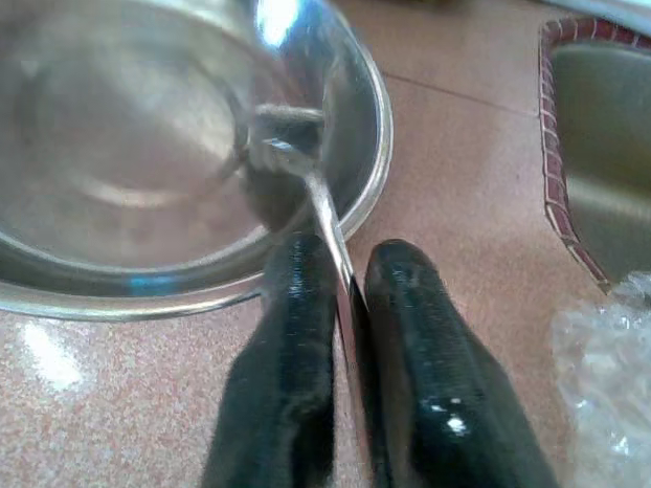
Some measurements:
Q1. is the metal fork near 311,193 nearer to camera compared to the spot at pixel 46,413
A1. no

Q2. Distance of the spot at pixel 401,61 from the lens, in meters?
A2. 0.252 m

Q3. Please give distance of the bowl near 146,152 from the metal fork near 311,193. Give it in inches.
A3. 2.7 in

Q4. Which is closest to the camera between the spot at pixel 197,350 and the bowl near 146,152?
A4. the spot at pixel 197,350

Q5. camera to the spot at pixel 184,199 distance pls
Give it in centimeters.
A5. 15.2 cm

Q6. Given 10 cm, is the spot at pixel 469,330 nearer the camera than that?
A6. yes

